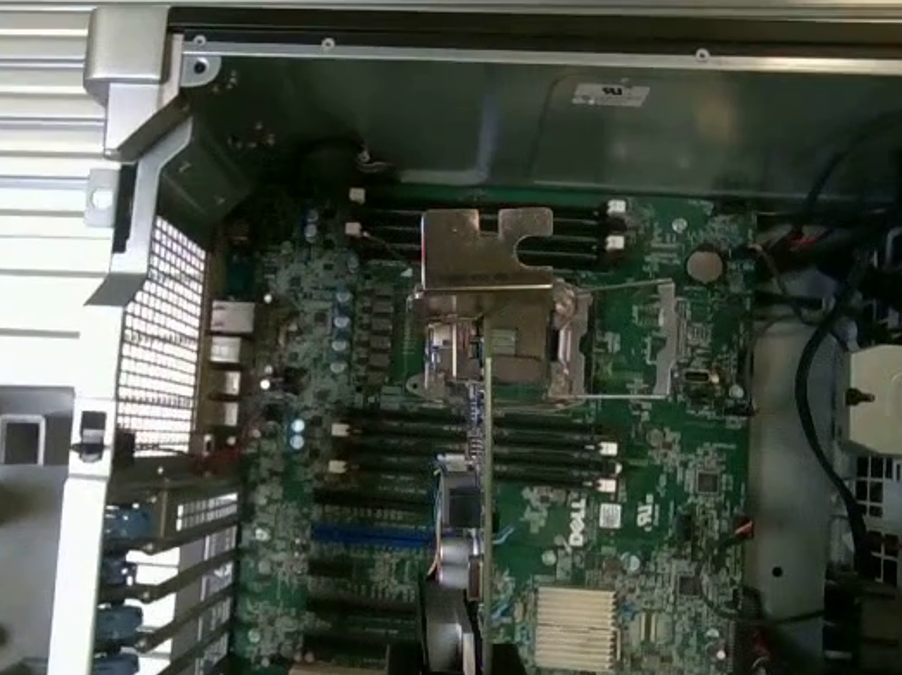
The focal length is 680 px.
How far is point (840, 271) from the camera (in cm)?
38.0
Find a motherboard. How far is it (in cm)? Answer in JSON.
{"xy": [621, 430], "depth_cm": 38.4}
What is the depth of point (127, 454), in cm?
26.3
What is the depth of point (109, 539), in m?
0.253
